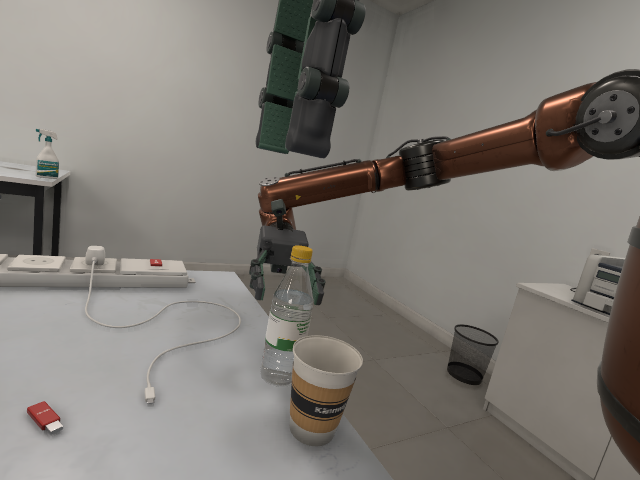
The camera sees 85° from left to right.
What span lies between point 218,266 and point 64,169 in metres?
1.36

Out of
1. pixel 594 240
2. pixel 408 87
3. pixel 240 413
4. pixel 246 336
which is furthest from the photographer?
pixel 408 87

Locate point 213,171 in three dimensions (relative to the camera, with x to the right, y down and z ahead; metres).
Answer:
(-0.910, -0.585, 2.987)

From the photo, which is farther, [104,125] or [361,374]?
[104,125]

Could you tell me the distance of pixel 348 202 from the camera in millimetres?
3702

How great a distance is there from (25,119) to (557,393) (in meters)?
3.48

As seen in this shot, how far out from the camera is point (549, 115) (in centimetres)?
50.4

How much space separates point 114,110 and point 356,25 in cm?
293.2

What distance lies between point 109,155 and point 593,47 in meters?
3.19

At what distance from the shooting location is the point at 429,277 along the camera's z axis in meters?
2.85

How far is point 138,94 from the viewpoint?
8.526 ft

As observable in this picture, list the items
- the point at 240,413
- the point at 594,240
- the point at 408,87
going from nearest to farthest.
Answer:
the point at 240,413 < the point at 594,240 < the point at 408,87

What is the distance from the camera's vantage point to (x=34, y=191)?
1937 mm

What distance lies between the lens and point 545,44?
217.3cm

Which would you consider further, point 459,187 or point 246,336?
point 459,187

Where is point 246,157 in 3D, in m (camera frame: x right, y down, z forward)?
(-0.649, -0.728, 3.086)

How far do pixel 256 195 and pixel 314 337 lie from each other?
2846 mm

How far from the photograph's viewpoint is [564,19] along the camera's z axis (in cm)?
208.7

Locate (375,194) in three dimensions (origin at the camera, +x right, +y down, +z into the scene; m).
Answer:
(0.561, -0.460, 3.538)

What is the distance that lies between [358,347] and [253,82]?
7.512 feet

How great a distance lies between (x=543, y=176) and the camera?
2.13 m

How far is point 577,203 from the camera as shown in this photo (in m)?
1.96

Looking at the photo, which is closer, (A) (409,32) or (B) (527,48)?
(B) (527,48)
